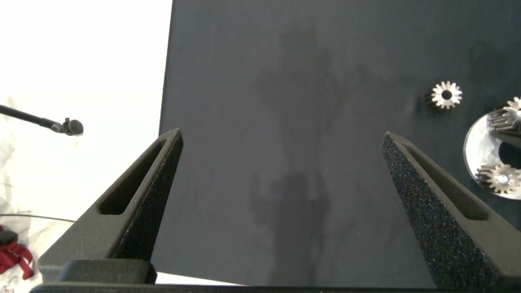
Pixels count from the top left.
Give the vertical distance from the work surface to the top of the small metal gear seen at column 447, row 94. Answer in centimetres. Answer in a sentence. The top of the small metal gear seen at column 447, row 94 is 2.7 cm above the work surface.
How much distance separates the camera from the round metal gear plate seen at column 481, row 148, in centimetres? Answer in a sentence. The distance between the lens and the round metal gear plate seen at column 481, row 148 is 39.8 cm.
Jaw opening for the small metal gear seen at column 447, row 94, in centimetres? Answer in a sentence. In reality, the small metal gear seen at column 447, row 94 is 3.9 cm wide.
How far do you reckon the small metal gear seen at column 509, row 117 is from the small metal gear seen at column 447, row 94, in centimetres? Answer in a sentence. Measured point to point, the small metal gear seen at column 509, row 117 and the small metal gear seen at column 447, row 94 are 8.7 cm apart.
